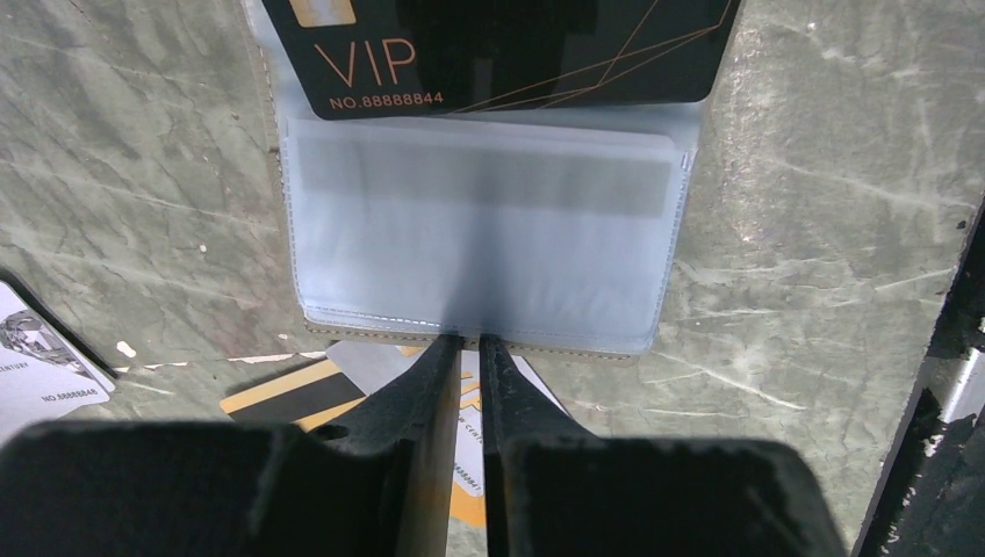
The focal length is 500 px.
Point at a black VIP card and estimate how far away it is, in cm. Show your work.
Position in the image: (500, 52)
Opposite edges: (290, 60), (719, 60)
Size in the image = 719 - 290 = 429 px
True size: about 8.8 cm
Distance = focal length * true size / size in the image = 500 * 8.8 / 429 = 10.3 cm
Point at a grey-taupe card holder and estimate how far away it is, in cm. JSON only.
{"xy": [482, 232], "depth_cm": 12.1}
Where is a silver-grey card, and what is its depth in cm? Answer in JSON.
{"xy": [37, 354], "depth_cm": 17.4}
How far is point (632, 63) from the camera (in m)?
0.100
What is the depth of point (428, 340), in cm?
14.0
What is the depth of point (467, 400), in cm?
16.9
